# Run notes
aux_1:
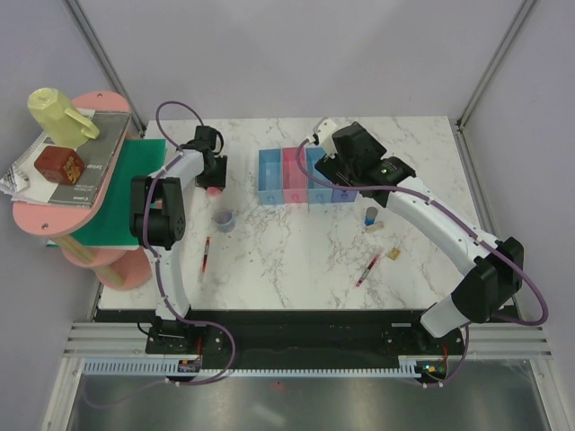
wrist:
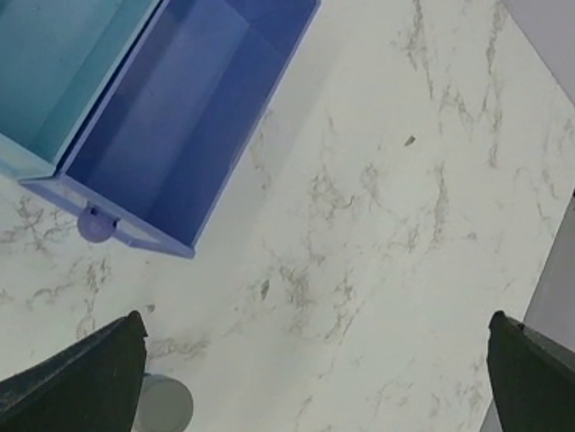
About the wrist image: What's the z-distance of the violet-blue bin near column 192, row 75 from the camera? The camera is 15.1 in from the violet-blue bin near column 192, row 75.
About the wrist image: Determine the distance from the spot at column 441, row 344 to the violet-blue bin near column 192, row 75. Somewhere around 12.0 in.
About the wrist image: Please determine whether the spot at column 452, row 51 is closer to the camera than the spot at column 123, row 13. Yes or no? no
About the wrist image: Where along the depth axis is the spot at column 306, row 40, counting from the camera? It's about 17.0 in away.
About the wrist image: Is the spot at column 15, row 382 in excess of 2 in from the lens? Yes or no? yes
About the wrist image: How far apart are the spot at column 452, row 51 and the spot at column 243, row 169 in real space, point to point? 9.0 in or so.
